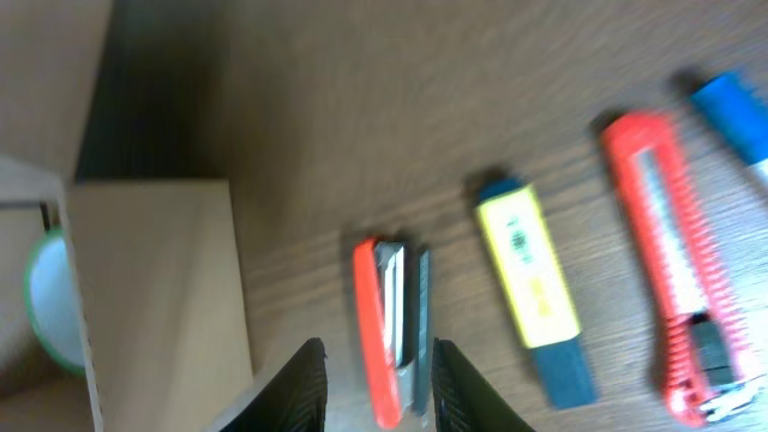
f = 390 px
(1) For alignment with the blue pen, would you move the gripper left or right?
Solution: Right
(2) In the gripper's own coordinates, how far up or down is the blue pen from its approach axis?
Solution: Up 4.8 centimeters
